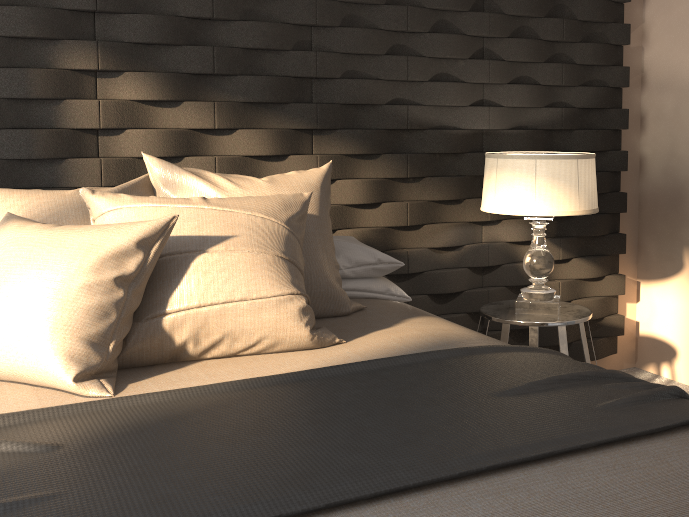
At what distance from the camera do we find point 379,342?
241 centimetres

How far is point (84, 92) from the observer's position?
3.07 meters

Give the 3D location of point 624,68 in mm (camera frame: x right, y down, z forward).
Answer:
(1317, -892, 4000)

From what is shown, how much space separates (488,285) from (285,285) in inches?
69.3

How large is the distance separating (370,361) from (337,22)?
1.74 m

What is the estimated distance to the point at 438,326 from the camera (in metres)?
2.64

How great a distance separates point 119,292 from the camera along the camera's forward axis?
2098mm

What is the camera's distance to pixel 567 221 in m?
4.01

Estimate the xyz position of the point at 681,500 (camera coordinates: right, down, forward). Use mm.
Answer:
(600, 431, 1552)

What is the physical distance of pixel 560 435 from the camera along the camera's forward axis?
168 cm

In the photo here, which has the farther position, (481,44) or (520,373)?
(481,44)

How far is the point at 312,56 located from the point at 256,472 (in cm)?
215

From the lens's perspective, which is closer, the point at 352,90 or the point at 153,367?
the point at 153,367

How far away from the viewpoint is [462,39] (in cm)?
362

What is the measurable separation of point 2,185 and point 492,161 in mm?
1724

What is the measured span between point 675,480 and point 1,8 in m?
2.47

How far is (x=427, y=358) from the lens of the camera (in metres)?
2.15

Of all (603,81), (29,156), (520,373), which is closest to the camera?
(520,373)

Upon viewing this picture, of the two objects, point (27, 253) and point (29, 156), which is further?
point (29, 156)

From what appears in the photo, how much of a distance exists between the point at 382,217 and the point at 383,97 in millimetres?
487

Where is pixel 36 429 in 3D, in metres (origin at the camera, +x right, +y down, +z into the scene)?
(-0.58, 0.32, 1.74)

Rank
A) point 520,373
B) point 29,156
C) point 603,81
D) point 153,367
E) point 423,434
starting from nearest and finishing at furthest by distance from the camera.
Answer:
point 423,434, point 520,373, point 153,367, point 29,156, point 603,81

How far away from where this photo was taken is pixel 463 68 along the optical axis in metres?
3.66
